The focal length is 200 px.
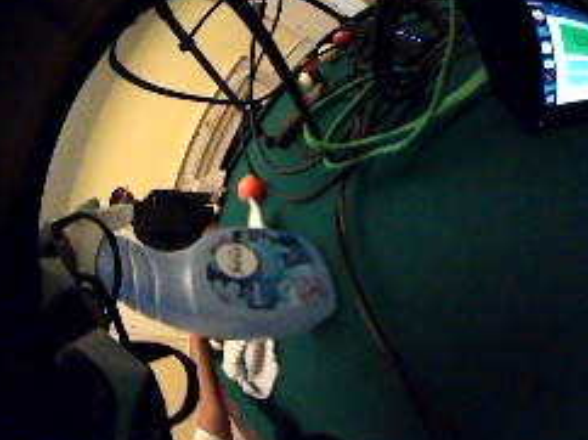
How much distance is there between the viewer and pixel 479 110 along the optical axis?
0.088 m

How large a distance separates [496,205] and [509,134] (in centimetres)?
5.4

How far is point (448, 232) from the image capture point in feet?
0.323

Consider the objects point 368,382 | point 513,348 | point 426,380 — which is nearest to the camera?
point 513,348

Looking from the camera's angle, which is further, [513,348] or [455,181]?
[455,181]

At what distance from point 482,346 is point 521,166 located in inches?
4.41

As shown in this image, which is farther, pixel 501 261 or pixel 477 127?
pixel 477 127

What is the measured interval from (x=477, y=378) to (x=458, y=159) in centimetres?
14.5

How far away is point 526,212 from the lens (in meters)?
0.055

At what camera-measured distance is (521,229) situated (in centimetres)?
5.6

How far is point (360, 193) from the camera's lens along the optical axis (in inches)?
6.96

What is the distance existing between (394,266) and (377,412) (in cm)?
11.9

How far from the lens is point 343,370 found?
0.439 ft

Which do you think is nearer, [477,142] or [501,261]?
[501,261]

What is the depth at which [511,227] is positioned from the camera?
2.45 inches

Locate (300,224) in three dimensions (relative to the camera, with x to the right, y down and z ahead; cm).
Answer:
(0.7, 0.6, 24.7)

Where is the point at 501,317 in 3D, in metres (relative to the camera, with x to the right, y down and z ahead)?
(0.102, 0.050, 0.052)

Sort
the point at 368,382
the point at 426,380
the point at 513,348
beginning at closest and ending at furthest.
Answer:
the point at 513,348 → the point at 426,380 → the point at 368,382

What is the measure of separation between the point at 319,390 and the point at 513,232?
0.701 ft

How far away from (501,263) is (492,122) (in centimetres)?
10.1

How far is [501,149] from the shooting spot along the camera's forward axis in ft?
0.238

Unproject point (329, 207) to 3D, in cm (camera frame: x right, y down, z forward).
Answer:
(3.7, -1.3, 20.7)

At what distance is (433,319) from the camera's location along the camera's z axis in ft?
0.289
